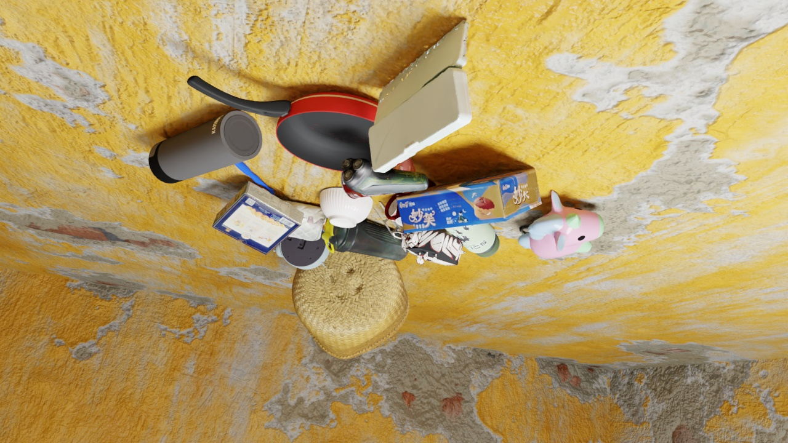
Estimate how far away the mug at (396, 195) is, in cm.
112.1
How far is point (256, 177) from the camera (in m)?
1.17
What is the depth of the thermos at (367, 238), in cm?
136.8
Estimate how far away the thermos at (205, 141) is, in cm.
100.1
